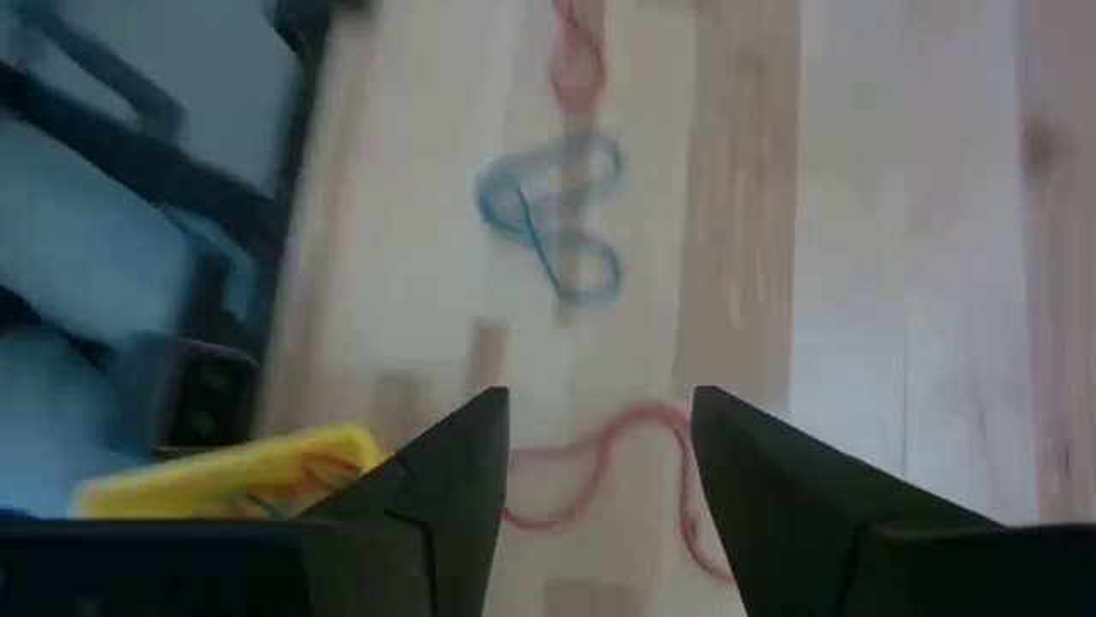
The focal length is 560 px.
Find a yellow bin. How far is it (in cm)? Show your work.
Location: (161, 491)
Opposite edges: (77, 514), (373, 441)
Span in the image = √((373 - 77)² + (514 - 441)²) = 305 px
Physical span ≈ 10.8 cm
Distance from the camera = focal length × physical span / span in the image = 560 × 10.8 / 305 = 19.8 cm
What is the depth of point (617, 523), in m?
0.222
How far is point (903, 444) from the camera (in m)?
0.211
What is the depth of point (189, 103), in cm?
29.7
